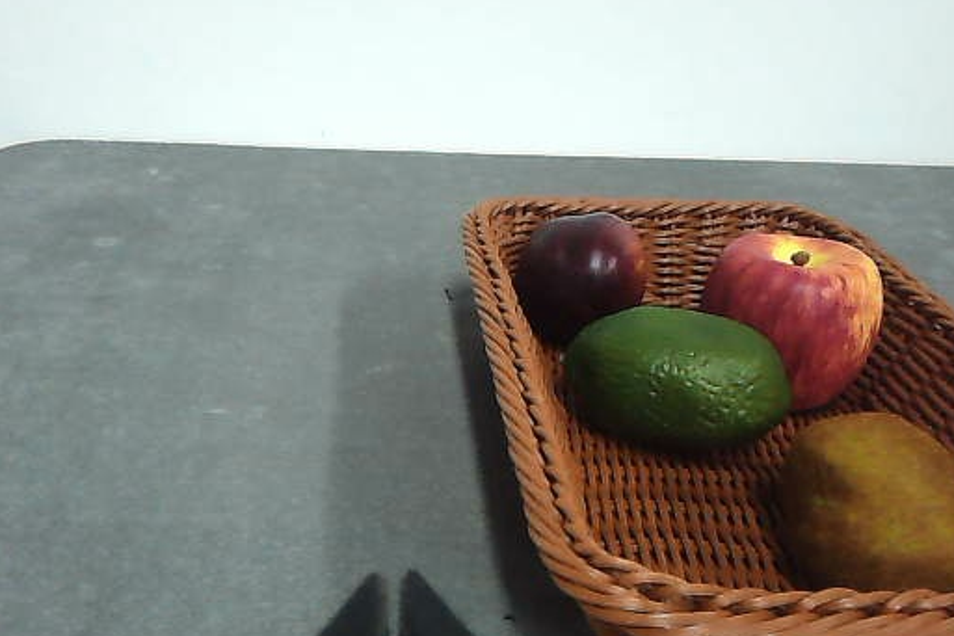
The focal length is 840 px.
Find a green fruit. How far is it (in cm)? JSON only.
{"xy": [677, 376], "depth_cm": 31.0}
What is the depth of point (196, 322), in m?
0.434
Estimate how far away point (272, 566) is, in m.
0.290
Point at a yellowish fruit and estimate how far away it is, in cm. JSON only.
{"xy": [880, 503], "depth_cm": 25.2}
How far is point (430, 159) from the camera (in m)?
0.693
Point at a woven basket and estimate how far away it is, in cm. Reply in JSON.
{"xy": [659, 590], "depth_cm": 20.4}
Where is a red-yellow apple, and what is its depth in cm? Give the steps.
Location: (796, 307)
Edges: (744, 235), (861, 367)
Span in the image = √((861 − 744)² + (367 − 235)²) = 176 px
Real span ≈ 7.2 cm
Depth = focal length × real span / span in the image = 840 × 7.2 / 176 = 34.4 cm
